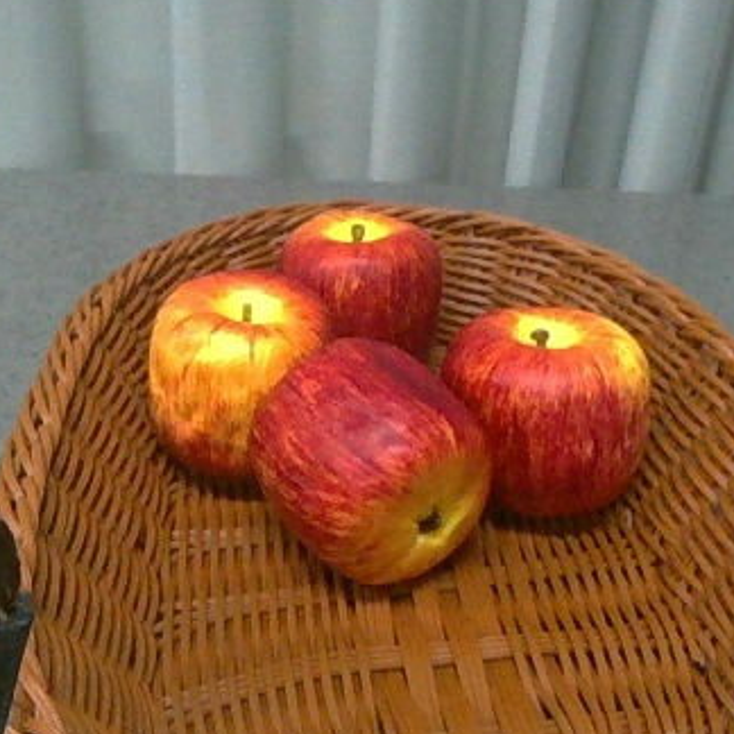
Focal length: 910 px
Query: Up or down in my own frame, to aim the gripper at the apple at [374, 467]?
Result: down
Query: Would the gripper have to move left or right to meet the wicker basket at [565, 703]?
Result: right
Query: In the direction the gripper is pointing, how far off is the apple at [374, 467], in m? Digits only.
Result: 0.124
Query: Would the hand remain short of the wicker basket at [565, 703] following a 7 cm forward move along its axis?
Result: Yes
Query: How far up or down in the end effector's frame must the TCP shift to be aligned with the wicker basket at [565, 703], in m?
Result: down 0.142
